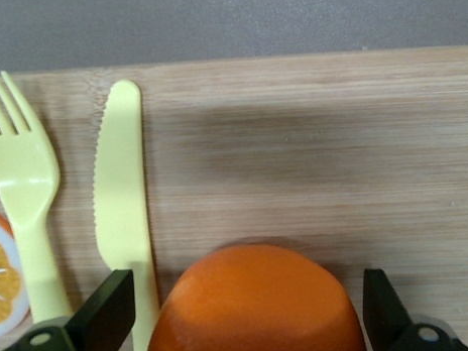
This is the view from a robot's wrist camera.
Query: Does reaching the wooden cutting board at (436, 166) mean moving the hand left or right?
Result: The answer is right.
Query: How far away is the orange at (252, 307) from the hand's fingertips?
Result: 4.9 cm in a straight line.
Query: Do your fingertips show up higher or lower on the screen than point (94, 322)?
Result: The fingertips are higher in the image.
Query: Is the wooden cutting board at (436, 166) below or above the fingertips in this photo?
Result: The wooden cutting board at (436, 166) appears above the fingertips in the photo.
